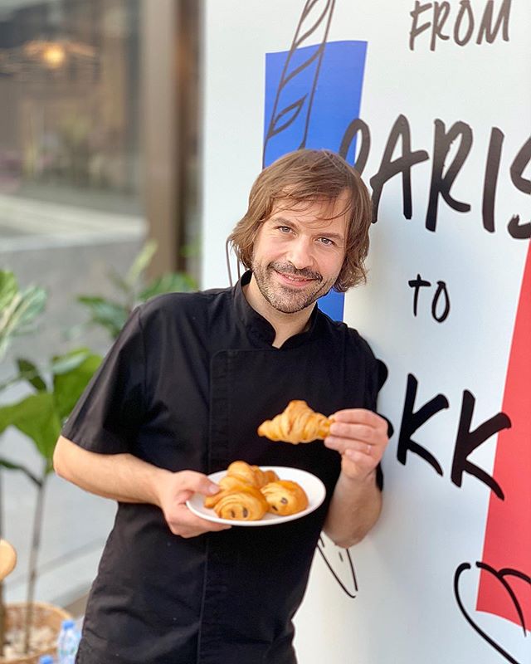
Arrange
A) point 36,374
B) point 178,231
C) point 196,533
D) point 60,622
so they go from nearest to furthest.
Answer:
point 196,533 < point 36,374 < point 60,622 < point 178,231

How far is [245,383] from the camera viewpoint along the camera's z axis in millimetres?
1071

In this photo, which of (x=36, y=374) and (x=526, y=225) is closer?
(x=526, y=225)

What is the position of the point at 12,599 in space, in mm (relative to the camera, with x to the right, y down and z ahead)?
(-884, 933, 2996)

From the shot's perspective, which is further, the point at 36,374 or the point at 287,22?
the point at 36,374

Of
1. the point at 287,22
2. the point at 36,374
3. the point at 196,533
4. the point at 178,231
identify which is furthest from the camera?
the point at 178,231

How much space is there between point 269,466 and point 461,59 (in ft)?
1.87

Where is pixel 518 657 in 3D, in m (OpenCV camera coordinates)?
(0.33, 0.42, 1.11)

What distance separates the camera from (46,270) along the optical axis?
164 inches

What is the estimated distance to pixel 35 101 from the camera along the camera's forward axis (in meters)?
4.10

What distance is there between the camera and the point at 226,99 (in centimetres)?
138

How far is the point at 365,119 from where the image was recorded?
1172 millimetres

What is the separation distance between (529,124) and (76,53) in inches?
104

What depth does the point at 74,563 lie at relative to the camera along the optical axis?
3.21 metres

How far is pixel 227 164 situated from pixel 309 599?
0.72 m

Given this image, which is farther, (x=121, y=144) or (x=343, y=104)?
(x=121, y=144)

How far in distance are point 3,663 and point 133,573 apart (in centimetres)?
119

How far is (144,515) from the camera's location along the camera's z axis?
1136mm

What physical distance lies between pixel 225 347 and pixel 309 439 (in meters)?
0.17

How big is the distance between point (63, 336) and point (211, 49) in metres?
1.33

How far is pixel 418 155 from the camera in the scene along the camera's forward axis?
1.13m

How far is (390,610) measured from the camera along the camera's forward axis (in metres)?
1.26

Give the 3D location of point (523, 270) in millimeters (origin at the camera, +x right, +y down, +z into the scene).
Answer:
(314, -75, 1044)
